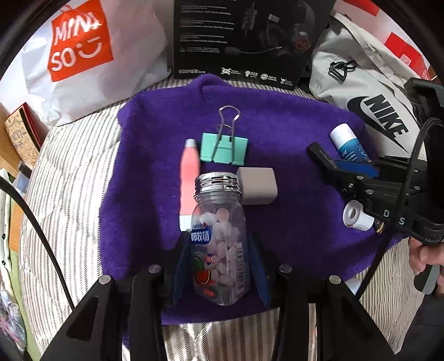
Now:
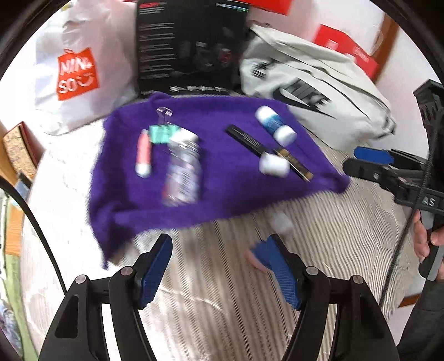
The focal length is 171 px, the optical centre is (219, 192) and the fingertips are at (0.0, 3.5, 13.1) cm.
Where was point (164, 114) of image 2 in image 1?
[228, 115]
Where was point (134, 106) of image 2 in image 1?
[169, 91]
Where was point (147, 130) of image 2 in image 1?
[197, 142]
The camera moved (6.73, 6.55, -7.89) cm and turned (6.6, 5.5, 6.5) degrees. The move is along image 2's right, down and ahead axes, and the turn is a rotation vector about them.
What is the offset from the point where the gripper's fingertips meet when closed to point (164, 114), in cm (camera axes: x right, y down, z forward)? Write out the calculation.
Same point in image 1: (228, 115)
Lens distortion: too large to triangulate
Depth ~ 23.2 cm
Right of the camera ~ -8.4 cm
Down from the camera ~ -12.0 cm
From the fingertips = (right, down, depth) - fingertips = (-8.4, -12.0, 23.2) - (0.0, 3.5, 13.1) = (-8.4, -15.5, 10.1) cm
Is that point where the fingertips would close? no
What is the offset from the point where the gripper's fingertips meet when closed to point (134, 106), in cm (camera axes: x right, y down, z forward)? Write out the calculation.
Same point in image 1: (169, 91)
Lens distortion: too large to triangulate
Depth ~ 23.9 cm
Right of the camera ~ -14.6 cm
Down from the camera ~ -14.9 cm
From the fingertips = (right, down, depth) - fingertips = (-14.6, -14.9, 23.9) - (0.0, 3.5, 13.1) = (-14.6, -18.4, 10.8) cm
Is that point where the fingertips would close? no
